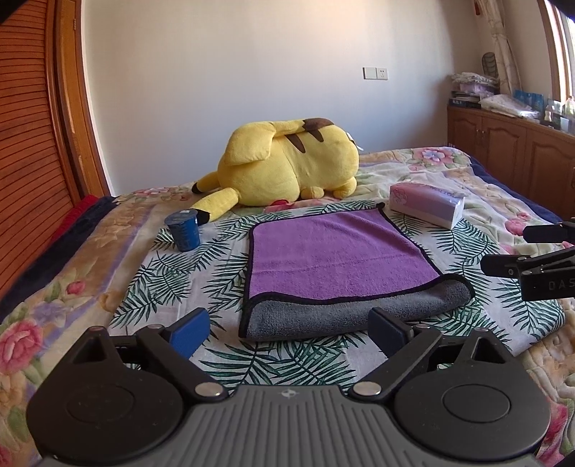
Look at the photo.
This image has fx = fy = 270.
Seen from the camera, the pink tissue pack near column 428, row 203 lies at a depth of 19.0 in.
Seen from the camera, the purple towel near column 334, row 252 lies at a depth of 17.1 in.
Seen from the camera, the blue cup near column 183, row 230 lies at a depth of 18.5 in.
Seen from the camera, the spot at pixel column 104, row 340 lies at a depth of 2.9 in.
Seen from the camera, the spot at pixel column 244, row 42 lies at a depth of 48.9 in.
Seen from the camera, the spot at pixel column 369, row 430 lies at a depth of 1.8 in.
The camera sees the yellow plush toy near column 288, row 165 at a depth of 26.1 in.
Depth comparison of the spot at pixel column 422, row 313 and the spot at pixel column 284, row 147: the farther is the spot at pixel column 284, row 147.
